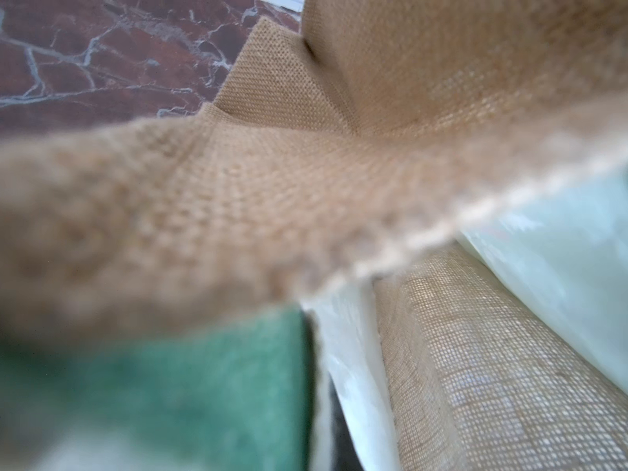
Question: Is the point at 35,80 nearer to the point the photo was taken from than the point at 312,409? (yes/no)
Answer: no

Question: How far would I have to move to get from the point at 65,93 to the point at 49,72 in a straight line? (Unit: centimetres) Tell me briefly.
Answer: approx 1.6 centimeters

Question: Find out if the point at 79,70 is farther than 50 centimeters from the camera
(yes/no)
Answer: no

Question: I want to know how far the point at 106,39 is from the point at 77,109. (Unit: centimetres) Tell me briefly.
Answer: Roughly 6.3 centimeters in a straight line.

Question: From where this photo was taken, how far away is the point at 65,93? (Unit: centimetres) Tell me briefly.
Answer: About 20.0 centimeters.

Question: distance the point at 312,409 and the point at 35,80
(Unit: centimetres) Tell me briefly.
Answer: Roughly 27.7 centimeters in a straight line.

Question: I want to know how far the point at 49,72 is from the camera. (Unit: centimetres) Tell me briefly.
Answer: Roughly 19.6 centimeters.

